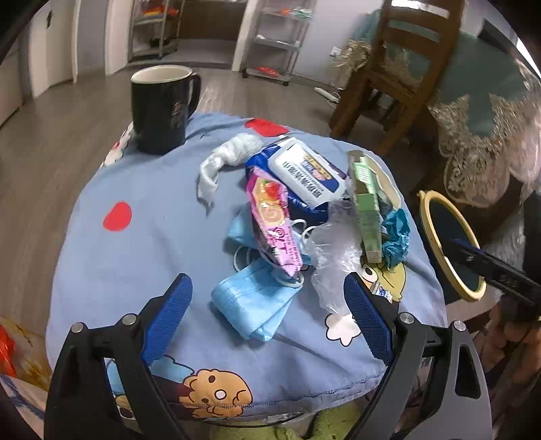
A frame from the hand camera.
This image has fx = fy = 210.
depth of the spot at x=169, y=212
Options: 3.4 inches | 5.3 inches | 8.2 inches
8.2 inches
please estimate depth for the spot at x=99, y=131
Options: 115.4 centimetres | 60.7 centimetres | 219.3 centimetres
60.7 centimetres
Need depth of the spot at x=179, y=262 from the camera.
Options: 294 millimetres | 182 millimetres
182 millimetres
